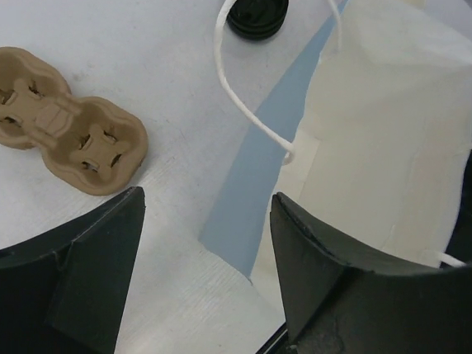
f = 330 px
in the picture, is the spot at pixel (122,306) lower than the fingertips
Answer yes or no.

Yes

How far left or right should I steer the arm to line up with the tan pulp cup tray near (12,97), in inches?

9.9 in left

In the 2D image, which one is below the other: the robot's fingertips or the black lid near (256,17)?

The robot's fingertips

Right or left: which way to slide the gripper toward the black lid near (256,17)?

Right

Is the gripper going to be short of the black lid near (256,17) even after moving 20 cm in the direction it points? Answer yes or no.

Yes

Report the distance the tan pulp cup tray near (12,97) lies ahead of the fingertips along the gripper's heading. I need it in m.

0.227 m

